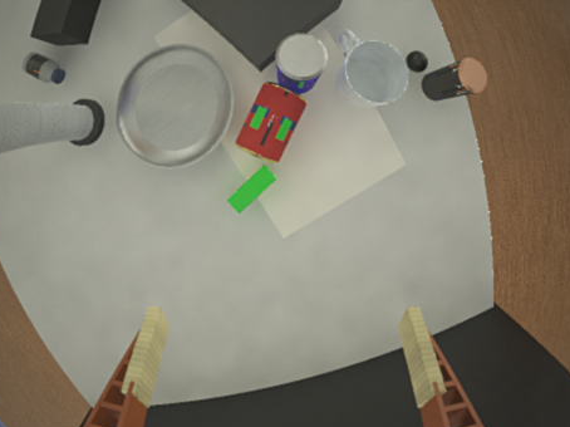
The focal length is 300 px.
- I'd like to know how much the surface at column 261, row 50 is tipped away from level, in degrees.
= 1
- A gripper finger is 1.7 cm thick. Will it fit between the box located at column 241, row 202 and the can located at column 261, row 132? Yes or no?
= no
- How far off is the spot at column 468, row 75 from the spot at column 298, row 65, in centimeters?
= 24.0
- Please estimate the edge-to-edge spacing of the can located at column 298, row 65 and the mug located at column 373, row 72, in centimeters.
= 2.8
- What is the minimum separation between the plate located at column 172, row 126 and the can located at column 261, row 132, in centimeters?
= 2.2
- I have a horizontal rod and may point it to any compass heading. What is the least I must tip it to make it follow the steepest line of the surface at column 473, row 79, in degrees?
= 1
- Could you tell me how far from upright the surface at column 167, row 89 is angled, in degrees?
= 90
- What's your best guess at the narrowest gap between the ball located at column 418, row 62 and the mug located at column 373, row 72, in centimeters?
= 4.3
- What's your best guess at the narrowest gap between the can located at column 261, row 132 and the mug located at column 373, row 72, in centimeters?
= 5.8
